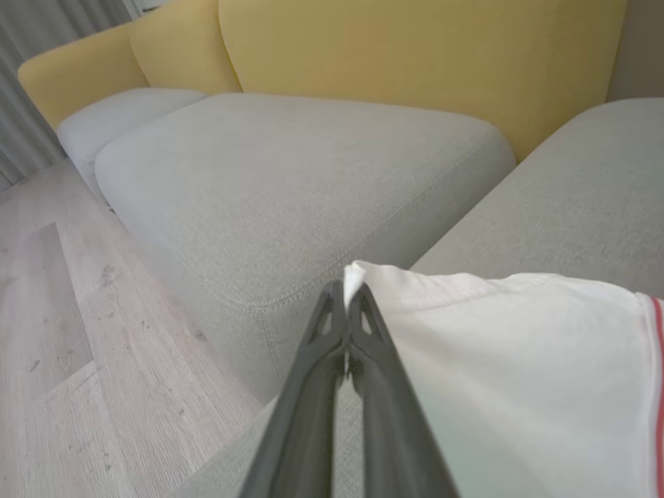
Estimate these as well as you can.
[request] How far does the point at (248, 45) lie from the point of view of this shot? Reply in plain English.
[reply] I'd say 109.7 cm.
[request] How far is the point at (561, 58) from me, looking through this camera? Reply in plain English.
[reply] Around 51.3 cm.
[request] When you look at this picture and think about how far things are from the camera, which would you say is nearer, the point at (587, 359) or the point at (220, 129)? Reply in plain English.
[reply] I'd say the point at (587, 359).
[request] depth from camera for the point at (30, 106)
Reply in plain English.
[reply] The point at (30, 106) sits about 245.6 cm away.
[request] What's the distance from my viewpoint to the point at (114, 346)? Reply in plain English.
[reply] It's about 87.8 cm away.
